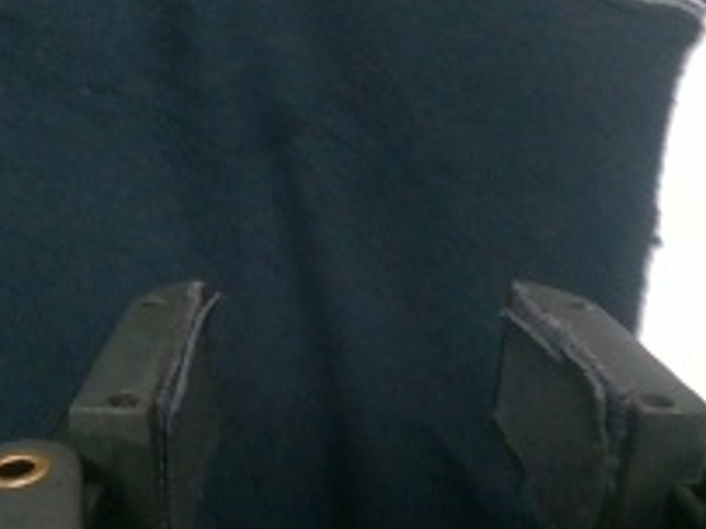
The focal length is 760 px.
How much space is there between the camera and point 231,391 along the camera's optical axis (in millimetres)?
152

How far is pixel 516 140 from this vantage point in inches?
7.77

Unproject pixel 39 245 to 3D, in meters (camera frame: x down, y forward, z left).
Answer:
(-0.004, 0.171, 0.073)

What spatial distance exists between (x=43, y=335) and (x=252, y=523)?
0.065 m

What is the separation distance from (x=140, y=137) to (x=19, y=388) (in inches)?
2.77

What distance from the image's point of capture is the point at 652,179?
189mm

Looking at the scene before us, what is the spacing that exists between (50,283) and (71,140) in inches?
1.64

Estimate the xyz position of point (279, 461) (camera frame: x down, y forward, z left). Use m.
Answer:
(0.038, 0.142, 0.014)

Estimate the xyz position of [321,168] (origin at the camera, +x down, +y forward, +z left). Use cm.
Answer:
(-2.3, 18.6, 0.8)

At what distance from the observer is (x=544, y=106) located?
8.11 inches

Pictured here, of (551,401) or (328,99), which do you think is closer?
(551,401)

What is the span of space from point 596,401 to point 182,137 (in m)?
0.137

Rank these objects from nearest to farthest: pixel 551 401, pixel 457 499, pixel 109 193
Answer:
pixel 551 401 < pixel 457 499 < pixel 109 193

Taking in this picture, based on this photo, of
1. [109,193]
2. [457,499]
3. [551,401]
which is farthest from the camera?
[109,193]

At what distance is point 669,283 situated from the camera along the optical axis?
0.549 ft

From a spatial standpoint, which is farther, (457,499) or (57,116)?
(57,116)

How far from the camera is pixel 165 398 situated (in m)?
0.077

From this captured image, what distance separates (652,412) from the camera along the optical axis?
7.5 cm

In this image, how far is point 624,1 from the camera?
9.34 inches

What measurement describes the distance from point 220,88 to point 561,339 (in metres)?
0.136

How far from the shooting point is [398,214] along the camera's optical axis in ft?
0.592

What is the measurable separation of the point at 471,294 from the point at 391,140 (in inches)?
1.91

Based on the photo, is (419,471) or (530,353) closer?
(530,353)
